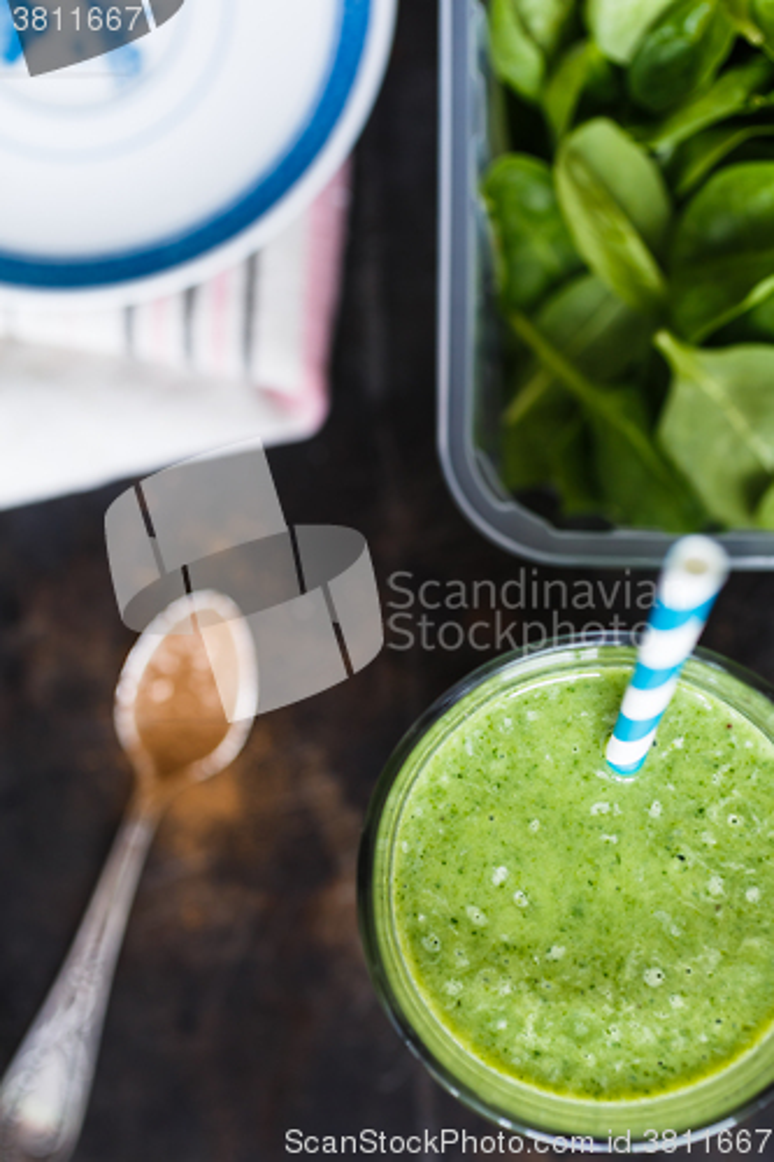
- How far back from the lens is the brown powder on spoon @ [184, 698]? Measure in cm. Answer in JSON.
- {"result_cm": 32.3}
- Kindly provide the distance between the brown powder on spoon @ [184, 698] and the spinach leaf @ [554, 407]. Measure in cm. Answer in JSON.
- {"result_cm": 10.5}
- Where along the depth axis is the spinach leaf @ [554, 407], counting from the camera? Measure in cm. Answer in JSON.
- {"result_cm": 27.7}
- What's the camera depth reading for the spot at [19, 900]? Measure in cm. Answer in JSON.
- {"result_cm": 32.3}
